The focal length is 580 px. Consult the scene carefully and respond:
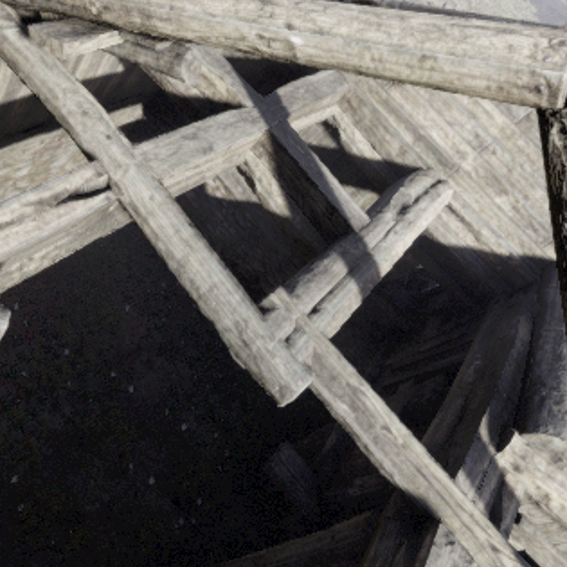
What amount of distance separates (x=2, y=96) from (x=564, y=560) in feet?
25.7

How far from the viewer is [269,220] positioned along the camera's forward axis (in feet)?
34.7

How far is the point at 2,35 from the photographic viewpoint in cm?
474

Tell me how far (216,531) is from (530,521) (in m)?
5.27

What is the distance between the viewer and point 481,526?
5.37 m

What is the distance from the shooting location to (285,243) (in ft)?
34.9

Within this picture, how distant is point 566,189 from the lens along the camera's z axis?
11.2 feet

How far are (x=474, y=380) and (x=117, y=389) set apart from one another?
5694 millimetres

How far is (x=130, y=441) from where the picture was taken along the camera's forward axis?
967 cm

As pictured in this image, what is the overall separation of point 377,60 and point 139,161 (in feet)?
7.86

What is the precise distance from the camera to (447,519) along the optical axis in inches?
210

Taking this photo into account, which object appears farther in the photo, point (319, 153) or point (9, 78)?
point (319, 153)

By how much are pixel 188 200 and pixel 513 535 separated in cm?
761

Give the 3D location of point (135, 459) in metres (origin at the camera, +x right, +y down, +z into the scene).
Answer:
(-2.44, 2.76, 9.60)

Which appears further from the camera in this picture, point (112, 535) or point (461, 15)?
point (112, 535)

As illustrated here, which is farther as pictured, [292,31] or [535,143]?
[535,143]

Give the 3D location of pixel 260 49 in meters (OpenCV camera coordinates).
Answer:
(-0.16, -1.62, 3.78)

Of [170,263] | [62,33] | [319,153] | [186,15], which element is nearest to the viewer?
[186,15]

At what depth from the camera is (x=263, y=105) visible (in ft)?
21.7

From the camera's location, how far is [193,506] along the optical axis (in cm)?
989

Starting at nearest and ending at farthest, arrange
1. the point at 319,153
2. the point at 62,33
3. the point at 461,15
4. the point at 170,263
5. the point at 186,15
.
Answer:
the point at 186,15 < the point at 62,33 < the point at 170,263 < the point at 461,15 < the point at 319,153

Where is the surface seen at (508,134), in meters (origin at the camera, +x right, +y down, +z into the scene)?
(2.94, -2.04, 7.95)

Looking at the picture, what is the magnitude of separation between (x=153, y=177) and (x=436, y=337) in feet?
18.3
